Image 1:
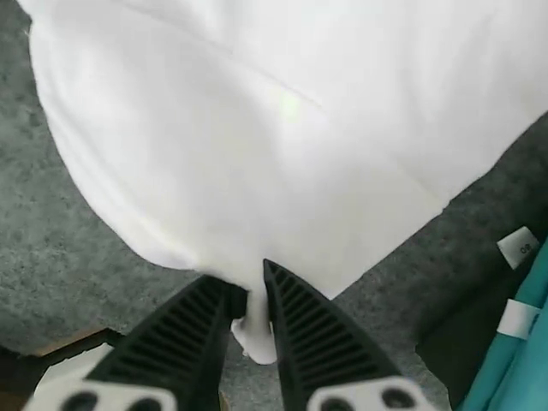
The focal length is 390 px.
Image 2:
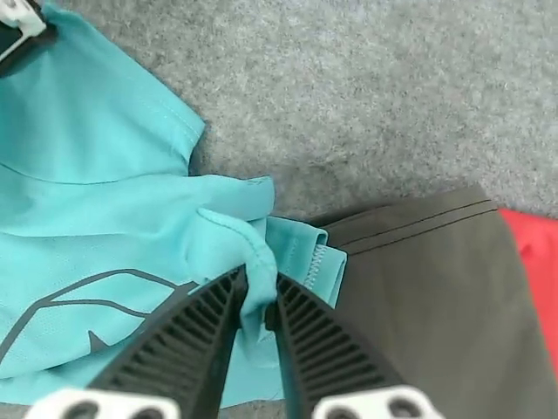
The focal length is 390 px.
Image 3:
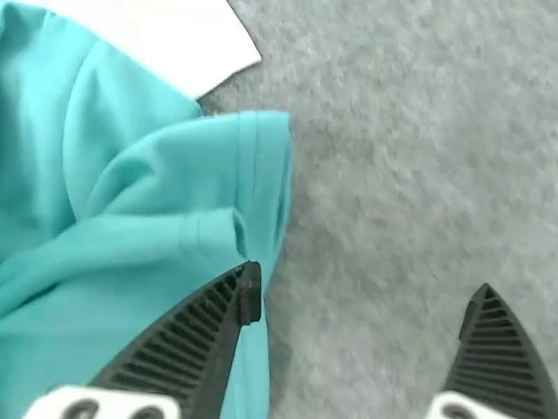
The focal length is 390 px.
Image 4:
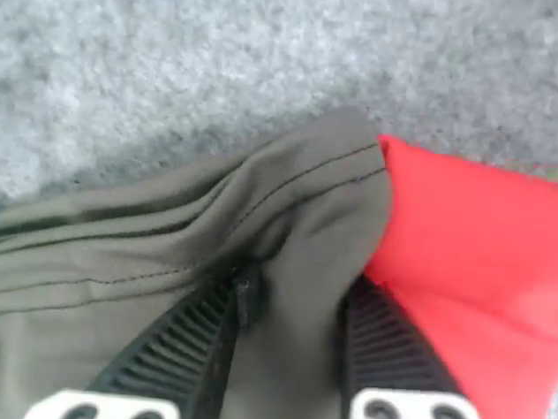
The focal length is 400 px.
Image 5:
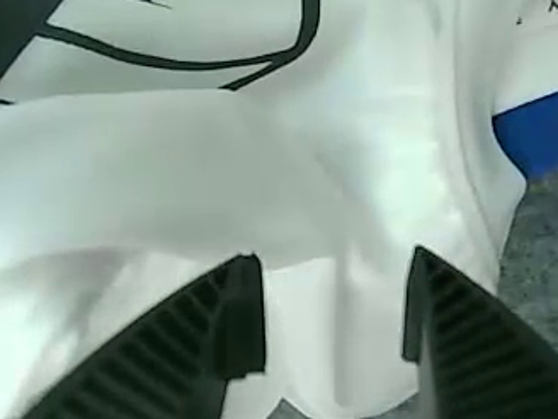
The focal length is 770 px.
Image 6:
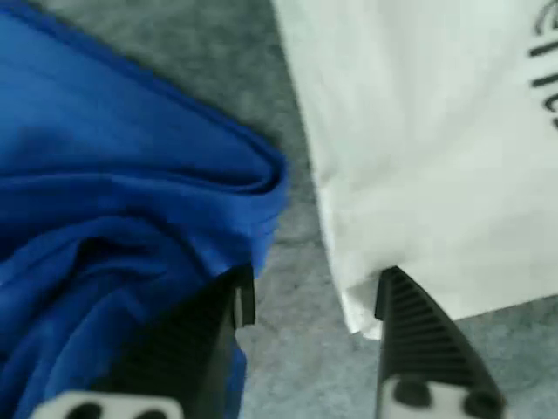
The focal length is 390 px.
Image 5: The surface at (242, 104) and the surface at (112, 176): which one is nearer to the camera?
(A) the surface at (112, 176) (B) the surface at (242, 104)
(A)
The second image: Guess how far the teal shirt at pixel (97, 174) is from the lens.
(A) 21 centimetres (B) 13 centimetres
(A)
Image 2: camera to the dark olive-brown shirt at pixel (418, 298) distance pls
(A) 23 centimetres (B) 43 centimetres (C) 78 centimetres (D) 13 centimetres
(A)
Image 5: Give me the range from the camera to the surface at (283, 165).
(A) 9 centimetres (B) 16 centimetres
(B)
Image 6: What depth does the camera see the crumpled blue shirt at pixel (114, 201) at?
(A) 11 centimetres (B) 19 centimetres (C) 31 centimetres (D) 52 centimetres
(A)
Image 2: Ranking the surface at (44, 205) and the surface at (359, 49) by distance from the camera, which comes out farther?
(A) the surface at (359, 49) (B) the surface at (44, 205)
(A)
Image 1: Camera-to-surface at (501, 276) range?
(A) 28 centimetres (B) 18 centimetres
(B)
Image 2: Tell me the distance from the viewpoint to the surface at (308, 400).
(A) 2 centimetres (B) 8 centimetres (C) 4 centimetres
(B)
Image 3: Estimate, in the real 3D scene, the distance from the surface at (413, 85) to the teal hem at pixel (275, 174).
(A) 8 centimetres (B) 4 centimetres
(A)
